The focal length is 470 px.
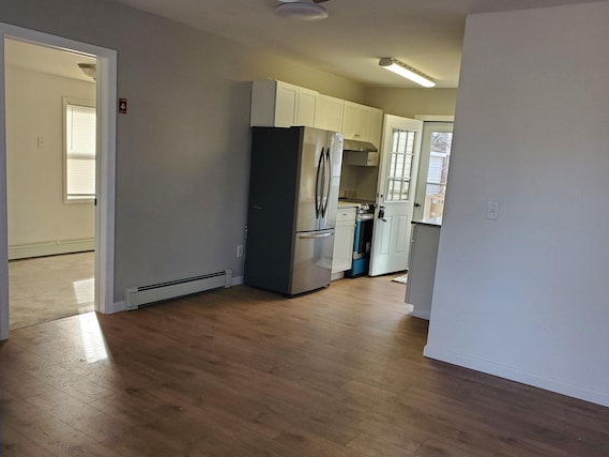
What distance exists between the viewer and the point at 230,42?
4668 mm

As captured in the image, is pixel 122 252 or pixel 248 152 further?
pixel 248 152

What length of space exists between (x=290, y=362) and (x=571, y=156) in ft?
7.60

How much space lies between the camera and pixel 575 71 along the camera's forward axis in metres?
3.00

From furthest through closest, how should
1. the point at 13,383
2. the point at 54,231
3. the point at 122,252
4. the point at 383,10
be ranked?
the point at 54,231, the point at 122,252, the point at 383,10, the point at 13,383

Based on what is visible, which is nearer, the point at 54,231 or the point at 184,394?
the point at 184,394

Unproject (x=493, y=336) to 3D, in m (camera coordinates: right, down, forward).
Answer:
(1.35, 0.77, 3.37)

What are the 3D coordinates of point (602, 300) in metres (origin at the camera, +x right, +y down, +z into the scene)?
(1.90, 0.46, 3.02)

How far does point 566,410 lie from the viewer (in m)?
2.95

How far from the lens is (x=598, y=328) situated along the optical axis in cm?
304

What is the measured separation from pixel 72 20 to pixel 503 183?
329cm

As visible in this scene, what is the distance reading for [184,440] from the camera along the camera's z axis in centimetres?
233

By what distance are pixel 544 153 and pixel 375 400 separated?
1.95m

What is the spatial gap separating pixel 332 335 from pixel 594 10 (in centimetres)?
289

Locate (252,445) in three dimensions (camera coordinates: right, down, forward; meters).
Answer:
(-0.26, 1.08, 2.32)

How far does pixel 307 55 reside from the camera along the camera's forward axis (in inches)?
197

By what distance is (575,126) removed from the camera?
3028mm

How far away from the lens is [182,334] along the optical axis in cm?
368

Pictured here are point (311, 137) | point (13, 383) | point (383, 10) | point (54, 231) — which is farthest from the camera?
point (54, 231)

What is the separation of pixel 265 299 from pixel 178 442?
8.14 ft

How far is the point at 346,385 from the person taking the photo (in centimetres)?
304

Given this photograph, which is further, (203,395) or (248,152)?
(248,152)

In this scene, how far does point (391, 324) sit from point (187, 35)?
3191mm
